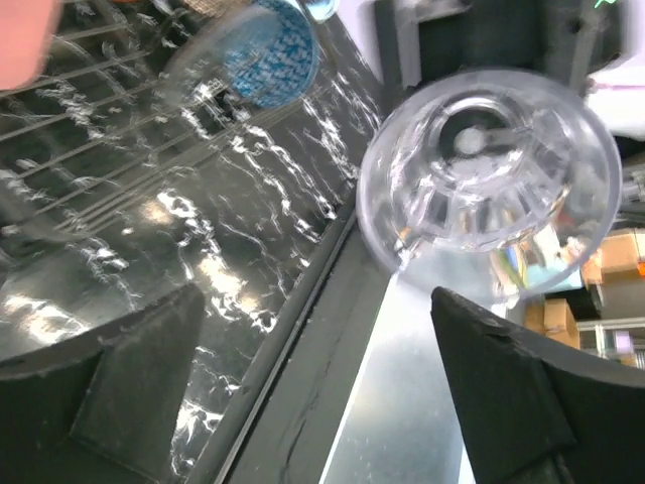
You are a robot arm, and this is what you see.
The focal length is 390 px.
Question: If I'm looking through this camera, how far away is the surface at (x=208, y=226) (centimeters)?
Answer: 44.4 cm

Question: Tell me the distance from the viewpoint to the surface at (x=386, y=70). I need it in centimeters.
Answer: 22.0 cm

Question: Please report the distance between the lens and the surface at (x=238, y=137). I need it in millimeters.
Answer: 508 mm

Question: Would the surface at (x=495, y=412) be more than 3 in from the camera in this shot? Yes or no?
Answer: yes

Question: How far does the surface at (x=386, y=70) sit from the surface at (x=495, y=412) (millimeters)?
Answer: 187 mm

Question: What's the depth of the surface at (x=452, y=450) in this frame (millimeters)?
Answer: 711 mm

